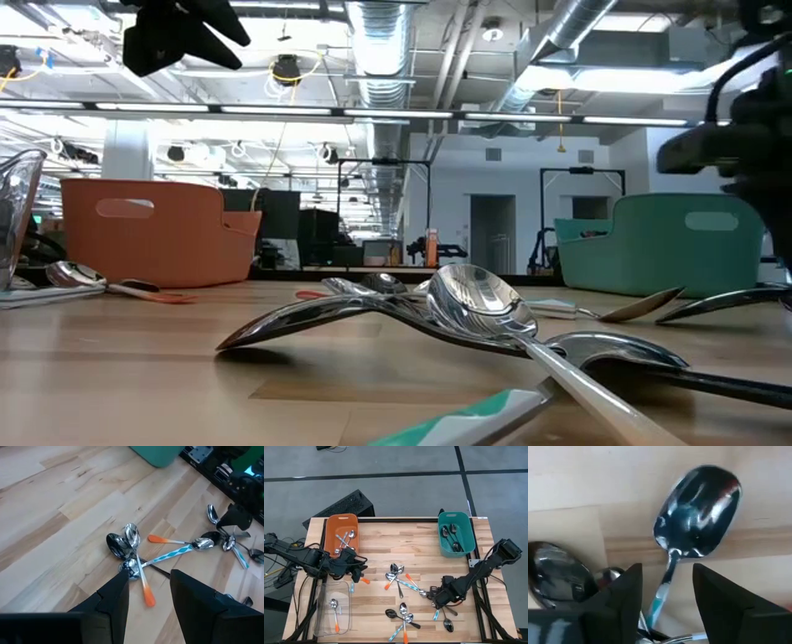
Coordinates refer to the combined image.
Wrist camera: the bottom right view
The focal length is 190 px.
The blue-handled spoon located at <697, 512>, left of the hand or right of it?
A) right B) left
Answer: A)
